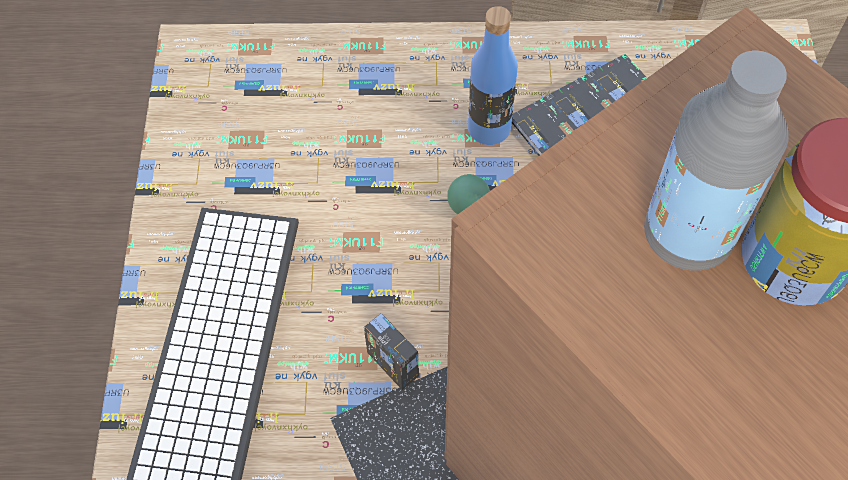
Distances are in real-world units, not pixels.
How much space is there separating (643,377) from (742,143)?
0.171 meters

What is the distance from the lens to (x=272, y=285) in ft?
4.354

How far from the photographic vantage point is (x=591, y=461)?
79.0 cm

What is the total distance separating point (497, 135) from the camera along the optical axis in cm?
142.7

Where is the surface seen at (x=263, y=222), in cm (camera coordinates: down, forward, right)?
(-2.3, 136.8, -20.9)

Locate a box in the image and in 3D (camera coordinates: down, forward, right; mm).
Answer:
[391, 351], at (129, 1211, -38)

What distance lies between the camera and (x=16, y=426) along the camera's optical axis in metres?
2.222

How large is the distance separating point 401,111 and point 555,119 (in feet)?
0.705

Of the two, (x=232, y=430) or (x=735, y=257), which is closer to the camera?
(x=735, y=257)

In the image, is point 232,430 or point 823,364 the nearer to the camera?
point 823,364

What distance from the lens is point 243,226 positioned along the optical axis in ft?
4.480

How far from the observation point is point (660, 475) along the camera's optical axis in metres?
0.692

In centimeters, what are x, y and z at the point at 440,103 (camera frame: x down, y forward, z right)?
(-19.2, 147.9, 2.3)

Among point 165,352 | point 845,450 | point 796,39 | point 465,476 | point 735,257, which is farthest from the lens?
point 796,39

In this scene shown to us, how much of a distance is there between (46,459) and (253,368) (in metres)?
1.125

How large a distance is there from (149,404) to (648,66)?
32.62 inches

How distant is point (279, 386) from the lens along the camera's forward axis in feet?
4.188

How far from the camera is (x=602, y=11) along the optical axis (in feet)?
7.408
